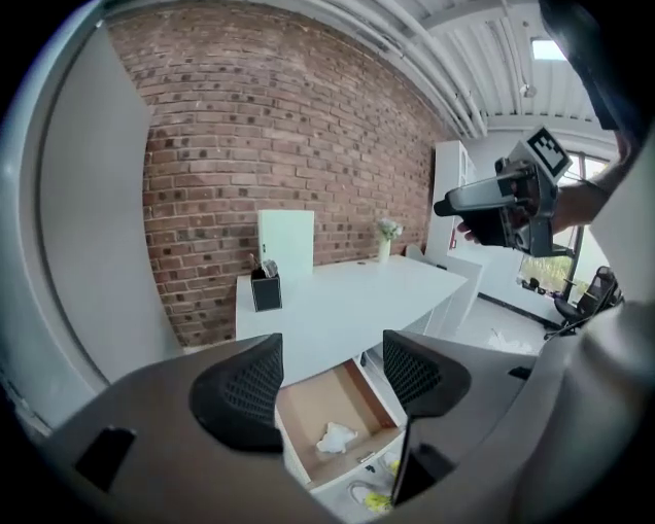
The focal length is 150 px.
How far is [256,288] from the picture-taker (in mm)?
448

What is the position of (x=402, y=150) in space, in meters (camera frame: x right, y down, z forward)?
(0.609, -0.910, 1.039)

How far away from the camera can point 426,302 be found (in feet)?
1.835

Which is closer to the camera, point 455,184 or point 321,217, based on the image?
point 321,217

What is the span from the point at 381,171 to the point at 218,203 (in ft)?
3.382

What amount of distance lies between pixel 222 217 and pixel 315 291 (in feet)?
1.722

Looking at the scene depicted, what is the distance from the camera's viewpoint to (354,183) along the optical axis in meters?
0.906

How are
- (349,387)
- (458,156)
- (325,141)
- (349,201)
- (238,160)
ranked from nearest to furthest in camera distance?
(349,387) < (238,160) < (325,141) < (349,201) < (458,156)

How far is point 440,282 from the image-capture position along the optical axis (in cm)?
74.1

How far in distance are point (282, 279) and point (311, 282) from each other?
13.7cm

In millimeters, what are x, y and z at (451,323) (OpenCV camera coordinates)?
(1277, 639, 1292)

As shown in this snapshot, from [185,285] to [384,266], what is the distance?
111.0cm

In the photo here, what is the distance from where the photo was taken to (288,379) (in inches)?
10.47

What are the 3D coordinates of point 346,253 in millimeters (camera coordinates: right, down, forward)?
(127, -55, 1030)

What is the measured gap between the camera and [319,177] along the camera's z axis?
0.781 meters

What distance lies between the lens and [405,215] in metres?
1.265

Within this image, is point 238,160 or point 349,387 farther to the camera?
point 238,160

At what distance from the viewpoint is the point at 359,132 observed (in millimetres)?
807

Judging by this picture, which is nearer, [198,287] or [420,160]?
[198,287]

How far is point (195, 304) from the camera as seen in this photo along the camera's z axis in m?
0.627

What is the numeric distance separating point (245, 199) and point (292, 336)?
610mm

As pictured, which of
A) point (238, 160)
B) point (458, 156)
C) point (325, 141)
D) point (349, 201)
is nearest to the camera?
point (238, 160)

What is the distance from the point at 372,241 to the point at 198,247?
106.8 centimetres
